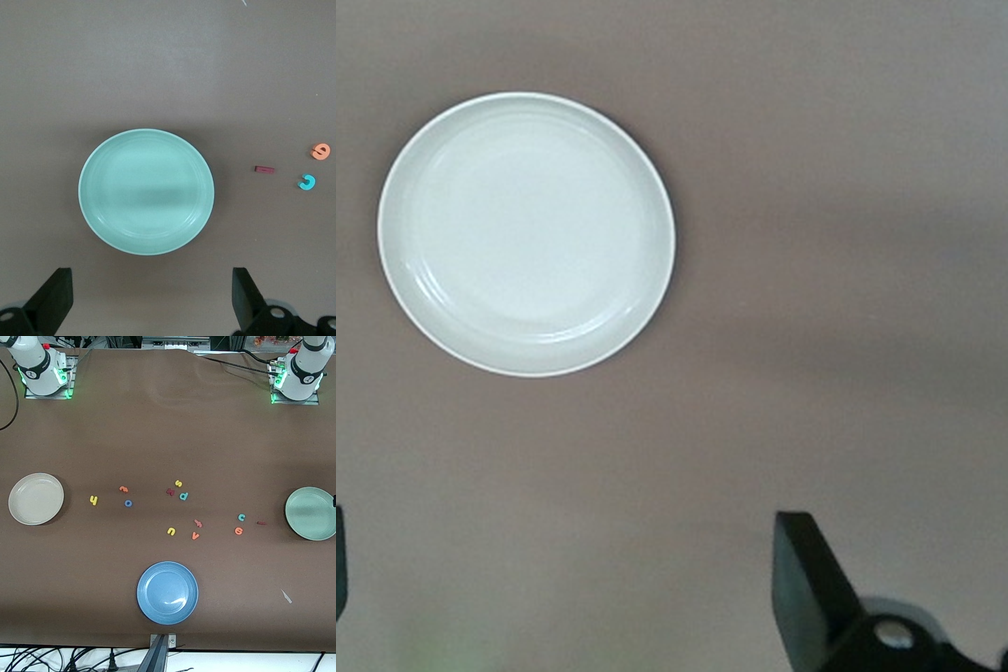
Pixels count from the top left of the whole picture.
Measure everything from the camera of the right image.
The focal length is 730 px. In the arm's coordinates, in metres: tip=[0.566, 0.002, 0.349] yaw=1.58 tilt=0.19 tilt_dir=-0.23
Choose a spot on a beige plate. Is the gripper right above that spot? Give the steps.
Beige plate: pixel (526, 235)
Where the gripper would land: (615, 199)
Offset right in the picture ≈ -0.063 m
Offset up in the picture ≈ -0.025 m
Picture right, in the arm's axes = (cos(yaw), sin(yaw)) = (cos(1.58), sin(1.58)) = (-0.009, 1.000)
Picture up, in the arm's axes = (-sin(yaw), cos(yaw)) = (-1.000, -0.009)
Move = offset right × picture right + offset up × picture up = -0.063 × (-0.009, 1.000) + (-0.025) × (-1.000, -0.009) = (0.026, -0.063) m
Target = tip + move = (0.566, 0.002) + (0.026, -0.063) = (0.592, -0.061) m
Length of the move = √(0.026² + (-0.063)²) = 0.068 m
Lined up (within 0.02 m)? 0.068 ≥ 0.02, so no
